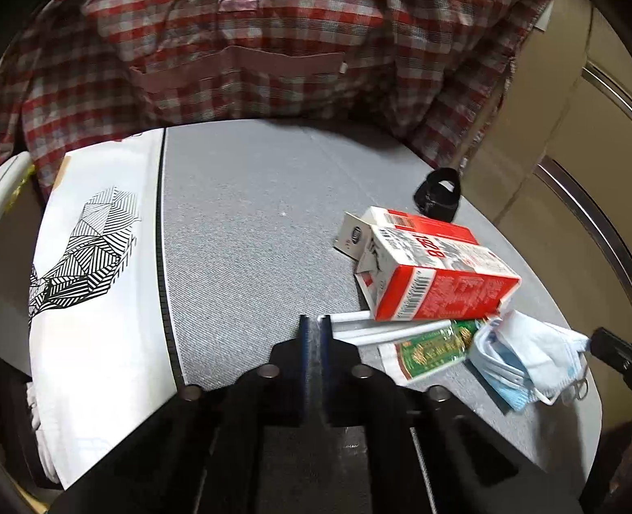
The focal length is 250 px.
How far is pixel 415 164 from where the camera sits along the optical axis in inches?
13.53

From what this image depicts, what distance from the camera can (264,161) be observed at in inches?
9.82

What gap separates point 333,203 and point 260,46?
244mm

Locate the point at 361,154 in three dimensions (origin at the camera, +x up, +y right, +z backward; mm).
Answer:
(140, 62, -321)

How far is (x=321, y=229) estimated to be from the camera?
7.73 inches

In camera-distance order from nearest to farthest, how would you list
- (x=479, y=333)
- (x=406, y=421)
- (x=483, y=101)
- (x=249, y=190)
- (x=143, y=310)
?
(x=406, y=421) → (x=143, y=310) → (x=479, y=333) → (x=249, y=190) → (x=483, y=101)

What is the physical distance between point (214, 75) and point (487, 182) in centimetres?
40.5

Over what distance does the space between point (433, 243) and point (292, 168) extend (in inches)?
6.58

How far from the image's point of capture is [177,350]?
10.8cm

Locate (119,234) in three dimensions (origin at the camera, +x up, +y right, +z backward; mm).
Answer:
(17, -142, -139)

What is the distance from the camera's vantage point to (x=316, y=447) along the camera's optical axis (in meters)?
0.094

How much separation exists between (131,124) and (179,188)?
0.245 meters

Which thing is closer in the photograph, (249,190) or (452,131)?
(249,190)

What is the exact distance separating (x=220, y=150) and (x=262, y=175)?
2.73 inches

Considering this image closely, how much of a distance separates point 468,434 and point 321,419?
7.7 cm

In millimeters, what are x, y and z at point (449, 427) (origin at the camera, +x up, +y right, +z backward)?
(-46, 36, -49)

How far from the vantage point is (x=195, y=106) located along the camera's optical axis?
274 mm

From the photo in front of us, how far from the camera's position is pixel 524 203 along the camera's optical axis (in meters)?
0.244

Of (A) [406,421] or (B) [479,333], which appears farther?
(B) [479,333]

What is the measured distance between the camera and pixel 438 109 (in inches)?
12.10

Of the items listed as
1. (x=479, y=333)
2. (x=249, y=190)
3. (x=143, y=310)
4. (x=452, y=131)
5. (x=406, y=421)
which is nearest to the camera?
(x=406, y=421)

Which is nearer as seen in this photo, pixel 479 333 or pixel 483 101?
pixel 479 333

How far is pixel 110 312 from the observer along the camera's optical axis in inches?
4.13
